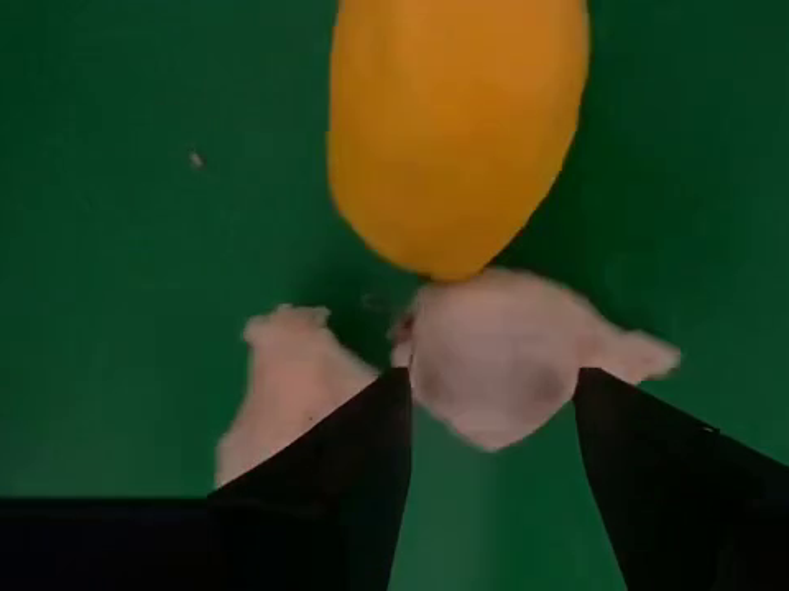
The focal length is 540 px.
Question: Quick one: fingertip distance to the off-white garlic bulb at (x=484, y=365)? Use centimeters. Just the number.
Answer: 0.9

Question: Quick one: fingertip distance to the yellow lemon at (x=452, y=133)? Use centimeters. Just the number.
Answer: 5.2

